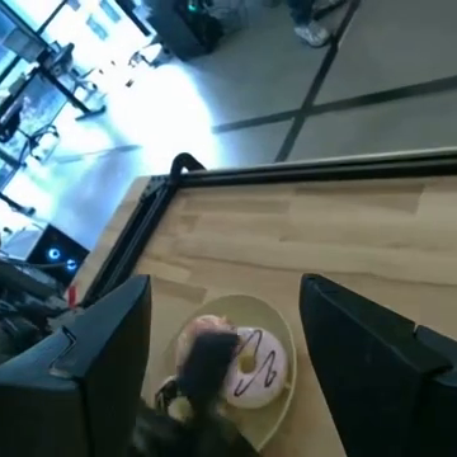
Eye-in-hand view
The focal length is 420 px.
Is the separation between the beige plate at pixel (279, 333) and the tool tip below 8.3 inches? no
